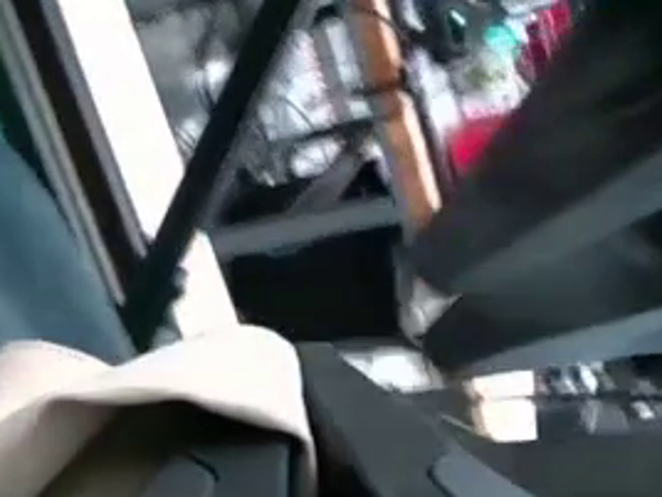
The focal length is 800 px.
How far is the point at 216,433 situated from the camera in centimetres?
7.7

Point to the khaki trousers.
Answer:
(146, 386)

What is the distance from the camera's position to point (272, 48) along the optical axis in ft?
1.267

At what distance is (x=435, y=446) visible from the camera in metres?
0.077

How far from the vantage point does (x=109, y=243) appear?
0.424 meters

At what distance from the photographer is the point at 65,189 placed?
1.310 ft

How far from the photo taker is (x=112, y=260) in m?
0.421

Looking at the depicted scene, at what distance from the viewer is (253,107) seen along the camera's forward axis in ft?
1.311
